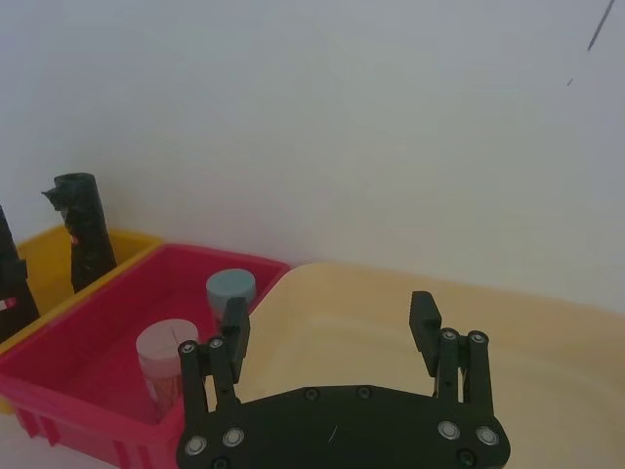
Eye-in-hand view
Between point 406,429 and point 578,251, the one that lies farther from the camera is point 578,251.
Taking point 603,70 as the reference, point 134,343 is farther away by 14.2 cm.
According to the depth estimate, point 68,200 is 42.3 cm from the camera.
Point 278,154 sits 41.4 cm from the camera.
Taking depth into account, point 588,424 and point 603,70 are 29.4 cm apart.
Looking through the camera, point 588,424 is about 33.4 cm away.
